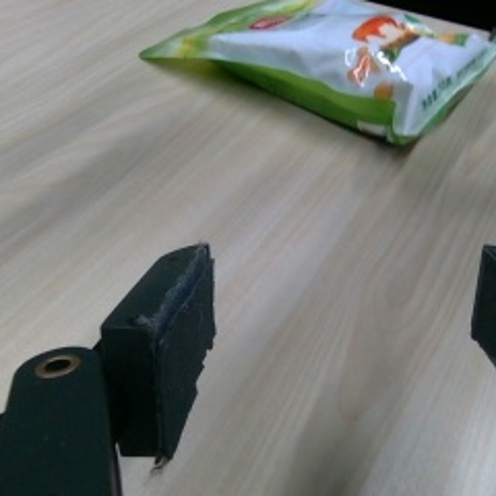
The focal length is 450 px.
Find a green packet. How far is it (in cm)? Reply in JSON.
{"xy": [350, 58], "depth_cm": 23.9}
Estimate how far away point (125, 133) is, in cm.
24.7
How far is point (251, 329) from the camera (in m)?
0.170
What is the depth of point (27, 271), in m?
0.182
